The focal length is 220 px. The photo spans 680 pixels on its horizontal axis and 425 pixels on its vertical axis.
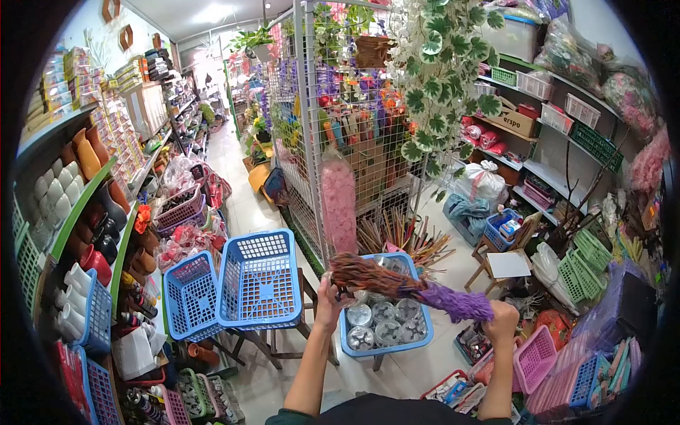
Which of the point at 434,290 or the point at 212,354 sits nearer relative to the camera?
the point at 434,290

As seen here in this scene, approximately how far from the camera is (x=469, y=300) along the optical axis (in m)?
0.34

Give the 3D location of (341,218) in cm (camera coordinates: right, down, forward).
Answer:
(-1.4, 3.6, 99.0)

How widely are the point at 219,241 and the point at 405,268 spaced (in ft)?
4.88

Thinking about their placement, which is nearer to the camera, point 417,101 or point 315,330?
point 315,330

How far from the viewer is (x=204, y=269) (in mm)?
963

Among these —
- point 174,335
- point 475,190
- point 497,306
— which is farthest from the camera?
point 475,190

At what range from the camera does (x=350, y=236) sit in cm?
106.9

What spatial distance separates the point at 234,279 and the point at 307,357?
0.58 m

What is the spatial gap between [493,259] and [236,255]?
157.9cm

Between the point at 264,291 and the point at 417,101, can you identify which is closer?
the point at 417,101

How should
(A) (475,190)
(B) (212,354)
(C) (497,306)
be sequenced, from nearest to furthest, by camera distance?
1. (C) (497,306)
2. (B) (212,354)
3. (A) (475,190)

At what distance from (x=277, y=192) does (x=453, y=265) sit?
176.9cm

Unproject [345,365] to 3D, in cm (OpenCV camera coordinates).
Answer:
(0.2, 103.0, 117.3)

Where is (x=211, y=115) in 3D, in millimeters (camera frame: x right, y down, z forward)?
(-3784, -2692, 4868)

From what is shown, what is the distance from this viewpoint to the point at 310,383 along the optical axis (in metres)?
0.33

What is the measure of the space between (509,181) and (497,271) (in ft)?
4.04

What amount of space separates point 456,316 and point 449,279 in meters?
1.85

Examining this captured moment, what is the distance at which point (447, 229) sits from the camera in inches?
81.23

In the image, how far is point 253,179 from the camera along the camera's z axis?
237.2 cm

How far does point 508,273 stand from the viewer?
111.8 cm

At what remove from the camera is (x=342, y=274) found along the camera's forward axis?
39.9cm

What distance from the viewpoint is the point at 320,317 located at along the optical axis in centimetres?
38.2
